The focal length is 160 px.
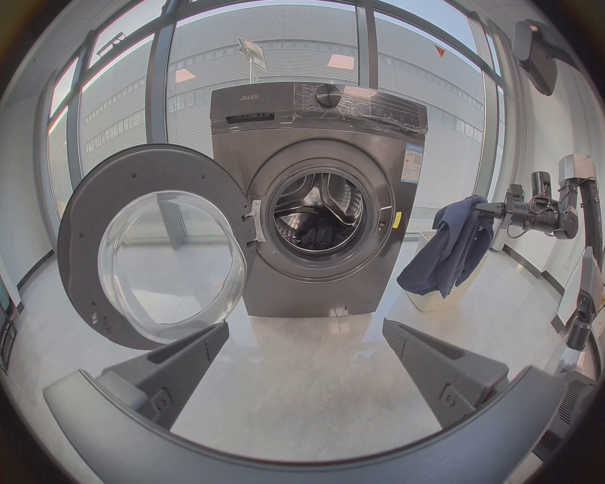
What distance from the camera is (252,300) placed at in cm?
62.8

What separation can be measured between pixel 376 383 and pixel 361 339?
7.62 inches

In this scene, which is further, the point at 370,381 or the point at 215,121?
the point at 370,381

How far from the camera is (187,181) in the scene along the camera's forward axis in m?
0.257

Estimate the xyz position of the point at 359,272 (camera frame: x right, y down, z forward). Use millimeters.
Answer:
(208, 112, 570)

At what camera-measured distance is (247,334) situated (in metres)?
0.618

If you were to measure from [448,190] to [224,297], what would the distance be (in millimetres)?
1954

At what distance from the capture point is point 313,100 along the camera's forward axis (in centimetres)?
31.1

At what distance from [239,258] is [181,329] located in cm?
22.2

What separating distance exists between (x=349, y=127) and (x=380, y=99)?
0.391 ft

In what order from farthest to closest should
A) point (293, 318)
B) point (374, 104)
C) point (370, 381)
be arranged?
point (293, 318), point (370, 381), point (374, 104)

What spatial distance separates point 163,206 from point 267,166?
0.869 ft

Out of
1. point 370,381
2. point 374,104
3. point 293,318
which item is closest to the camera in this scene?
point 374,104

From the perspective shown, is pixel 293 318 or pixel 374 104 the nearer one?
pixel 374 104

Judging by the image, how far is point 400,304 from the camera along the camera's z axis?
753mm

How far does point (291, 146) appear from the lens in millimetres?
375

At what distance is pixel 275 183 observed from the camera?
0.425 metres

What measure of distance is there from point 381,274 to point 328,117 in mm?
545

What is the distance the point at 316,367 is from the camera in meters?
0.507

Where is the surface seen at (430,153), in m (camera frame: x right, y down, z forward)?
(1.101, -0.751, 1.069)

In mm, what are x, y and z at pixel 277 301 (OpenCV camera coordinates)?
(-98, 238, 629)

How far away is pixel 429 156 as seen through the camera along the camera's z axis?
3.552 feet

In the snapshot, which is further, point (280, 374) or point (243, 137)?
point (280, 374)
